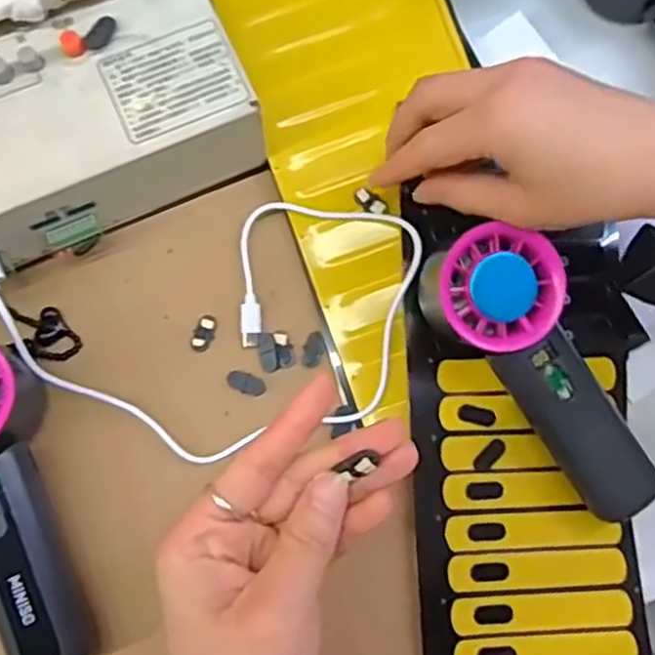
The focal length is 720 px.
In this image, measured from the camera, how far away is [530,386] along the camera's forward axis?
344mm

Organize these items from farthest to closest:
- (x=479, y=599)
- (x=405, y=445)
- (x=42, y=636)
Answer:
(x=479, y=599), (x=42, y=636), (x=405, y=445)

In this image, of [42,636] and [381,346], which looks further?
[381,346]

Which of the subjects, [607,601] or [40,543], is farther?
[607,601]

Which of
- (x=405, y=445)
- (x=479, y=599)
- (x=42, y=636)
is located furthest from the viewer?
(x=479, y=599)

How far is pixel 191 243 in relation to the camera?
0.383m

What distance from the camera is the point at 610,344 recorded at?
37.5cm

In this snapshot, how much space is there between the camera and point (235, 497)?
247 millimetres

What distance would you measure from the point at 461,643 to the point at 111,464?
19.4 centimetres

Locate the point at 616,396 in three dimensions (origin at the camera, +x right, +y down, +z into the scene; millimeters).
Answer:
(149, 36, 372)

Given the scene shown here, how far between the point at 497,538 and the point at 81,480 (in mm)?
210

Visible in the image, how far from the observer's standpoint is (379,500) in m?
0.255

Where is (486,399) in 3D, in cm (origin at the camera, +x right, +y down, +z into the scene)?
(8.1, 3.7, 36.6)

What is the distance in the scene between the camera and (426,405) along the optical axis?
1.195 ft

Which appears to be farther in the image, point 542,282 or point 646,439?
point 646,439

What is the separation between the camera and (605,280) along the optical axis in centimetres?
37.8

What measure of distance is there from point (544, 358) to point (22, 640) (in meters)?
0.265

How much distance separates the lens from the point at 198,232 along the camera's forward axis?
38.6cm

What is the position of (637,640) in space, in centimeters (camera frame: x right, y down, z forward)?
(15.3, 15.4, 35.3)

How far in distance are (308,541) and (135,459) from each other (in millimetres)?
159

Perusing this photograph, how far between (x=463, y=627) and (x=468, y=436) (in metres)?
0.091

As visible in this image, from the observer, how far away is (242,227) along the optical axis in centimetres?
38.6

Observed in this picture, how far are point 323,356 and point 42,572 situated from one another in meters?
0.166
